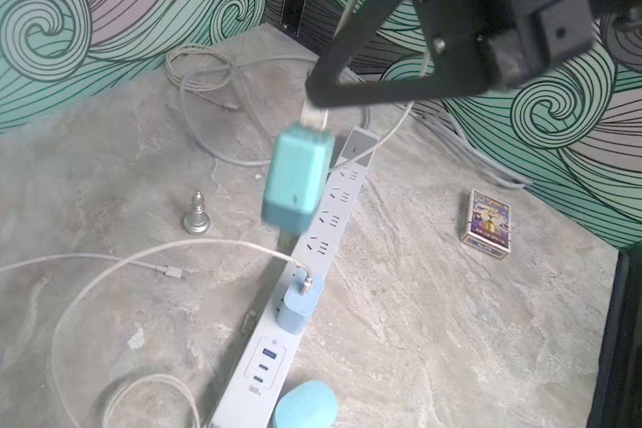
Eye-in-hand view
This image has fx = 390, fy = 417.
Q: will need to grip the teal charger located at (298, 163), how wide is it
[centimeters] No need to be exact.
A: 3cm.
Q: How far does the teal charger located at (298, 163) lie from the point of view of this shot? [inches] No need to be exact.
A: 7in.
